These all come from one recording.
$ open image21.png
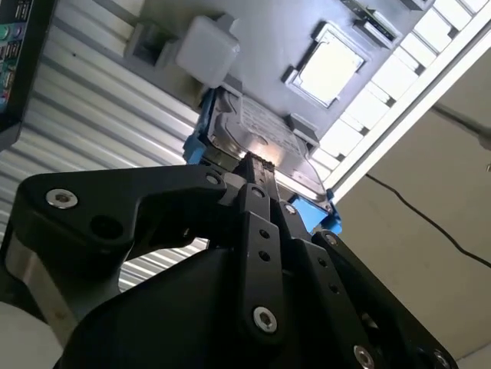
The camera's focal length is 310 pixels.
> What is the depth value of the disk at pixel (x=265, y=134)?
23.3cm
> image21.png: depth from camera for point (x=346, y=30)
27.5cm
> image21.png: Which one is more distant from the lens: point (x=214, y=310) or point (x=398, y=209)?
Point (x=398, y=209)
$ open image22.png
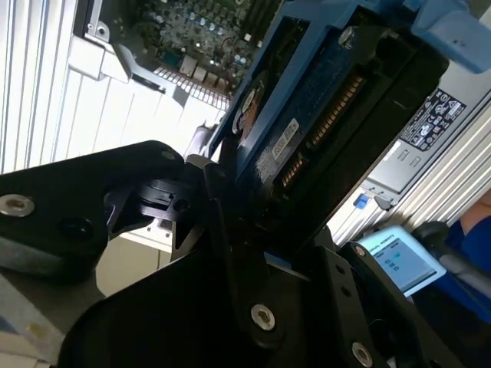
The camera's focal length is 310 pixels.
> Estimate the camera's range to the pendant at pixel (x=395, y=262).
63.2cm
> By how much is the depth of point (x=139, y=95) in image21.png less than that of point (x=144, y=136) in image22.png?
20.3cm
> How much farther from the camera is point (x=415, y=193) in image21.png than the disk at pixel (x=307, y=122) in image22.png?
118.1cm
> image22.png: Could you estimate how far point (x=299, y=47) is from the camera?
12.2cm
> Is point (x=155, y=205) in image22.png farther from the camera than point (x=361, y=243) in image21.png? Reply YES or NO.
NO
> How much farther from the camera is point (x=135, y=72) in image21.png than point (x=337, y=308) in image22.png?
22.2cm
